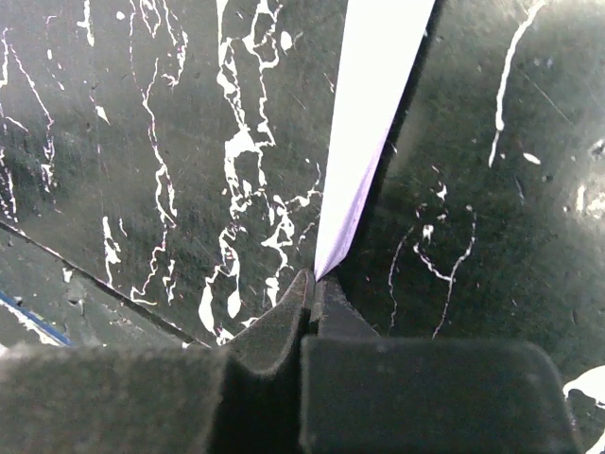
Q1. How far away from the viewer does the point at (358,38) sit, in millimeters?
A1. It's 114 millimeters away.

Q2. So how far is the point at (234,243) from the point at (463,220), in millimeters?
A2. 92 millimeters

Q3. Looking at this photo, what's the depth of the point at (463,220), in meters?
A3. Depth: 0.12 meters.

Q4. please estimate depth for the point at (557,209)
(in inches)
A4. It's roughly 4 inches from the lens.

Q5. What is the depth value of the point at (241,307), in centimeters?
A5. It's 18 centimeters away.

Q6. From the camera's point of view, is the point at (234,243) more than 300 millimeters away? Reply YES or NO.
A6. NO.

